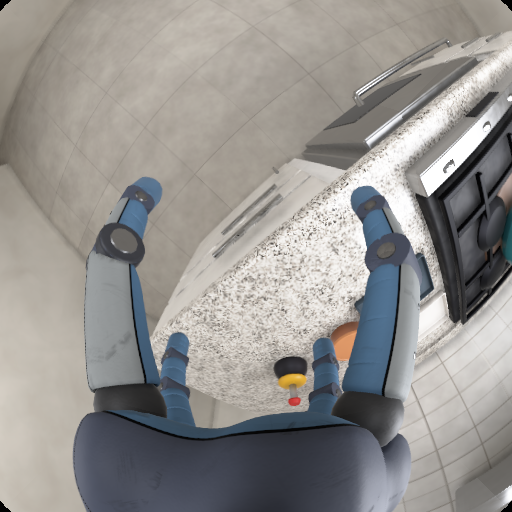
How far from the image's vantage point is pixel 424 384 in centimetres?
51.4

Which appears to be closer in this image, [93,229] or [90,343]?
[90,343]

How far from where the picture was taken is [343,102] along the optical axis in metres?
0.936

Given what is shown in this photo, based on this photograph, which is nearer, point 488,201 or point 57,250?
point 488,201

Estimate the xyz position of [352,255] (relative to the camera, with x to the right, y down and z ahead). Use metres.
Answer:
(0.188, -0.001, 0.388)

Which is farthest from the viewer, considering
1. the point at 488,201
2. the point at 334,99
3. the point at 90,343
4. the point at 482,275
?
the point at 334,99

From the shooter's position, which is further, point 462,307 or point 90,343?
point 462,307

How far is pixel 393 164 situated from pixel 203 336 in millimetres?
561

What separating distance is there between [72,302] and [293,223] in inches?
65.79

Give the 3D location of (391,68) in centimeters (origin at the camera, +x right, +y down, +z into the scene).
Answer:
(35.5, -49.1, 32.2)

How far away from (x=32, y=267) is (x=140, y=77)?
1.516 meters

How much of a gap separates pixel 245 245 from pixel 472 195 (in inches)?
22.29

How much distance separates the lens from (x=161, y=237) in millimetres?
1350

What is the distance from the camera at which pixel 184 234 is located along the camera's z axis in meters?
1.340

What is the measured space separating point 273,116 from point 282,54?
410 millimetres

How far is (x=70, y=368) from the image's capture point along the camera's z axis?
856 mm

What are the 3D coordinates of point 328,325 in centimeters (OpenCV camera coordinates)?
(17.5, 16.8, 47.8)

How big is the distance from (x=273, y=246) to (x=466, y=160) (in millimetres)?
447

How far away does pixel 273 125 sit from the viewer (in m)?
1.027

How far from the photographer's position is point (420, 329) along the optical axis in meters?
0.504

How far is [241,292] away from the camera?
0.431 metres

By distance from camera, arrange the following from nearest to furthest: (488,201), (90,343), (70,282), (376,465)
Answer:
(376,465) < (90,343) < (488,201) < (70,282)

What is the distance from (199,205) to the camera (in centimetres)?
125.0
